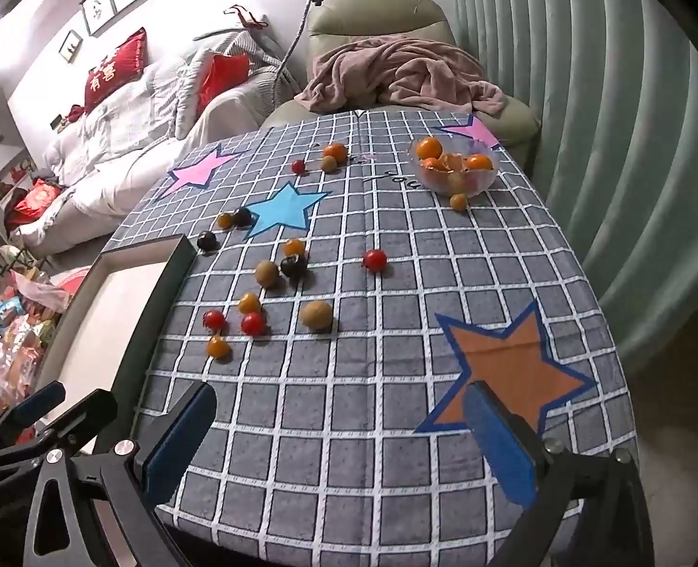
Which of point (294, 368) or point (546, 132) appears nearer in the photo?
point (294, 368)

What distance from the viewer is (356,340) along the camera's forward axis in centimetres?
24.0

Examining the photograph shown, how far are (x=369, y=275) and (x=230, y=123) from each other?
3.147 ft

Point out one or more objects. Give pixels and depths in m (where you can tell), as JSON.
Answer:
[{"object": "green curtain", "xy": [606, 142]}, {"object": "pink blanket", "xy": [393, 78], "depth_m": 0.825}]

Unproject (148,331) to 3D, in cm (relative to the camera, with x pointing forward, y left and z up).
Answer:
(25.4, 21.2, -4.7)

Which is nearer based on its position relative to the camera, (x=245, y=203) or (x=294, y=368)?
(x=294, y=368)

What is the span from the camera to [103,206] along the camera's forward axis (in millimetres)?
1152

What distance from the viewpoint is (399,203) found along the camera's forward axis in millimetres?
358

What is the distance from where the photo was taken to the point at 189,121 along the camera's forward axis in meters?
1.035

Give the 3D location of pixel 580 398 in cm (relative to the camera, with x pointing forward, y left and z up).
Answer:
(17.0, -19.1, -9.0)

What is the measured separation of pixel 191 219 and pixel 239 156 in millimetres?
218

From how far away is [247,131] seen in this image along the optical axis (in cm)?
93.0

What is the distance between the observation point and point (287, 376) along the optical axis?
8.90 inches

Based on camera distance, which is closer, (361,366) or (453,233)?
(361,366)

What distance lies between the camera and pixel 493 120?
2.456 feet

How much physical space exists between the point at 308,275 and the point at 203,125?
3.228 ft

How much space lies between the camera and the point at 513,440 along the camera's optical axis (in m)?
0.066

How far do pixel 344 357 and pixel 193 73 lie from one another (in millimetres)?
1378
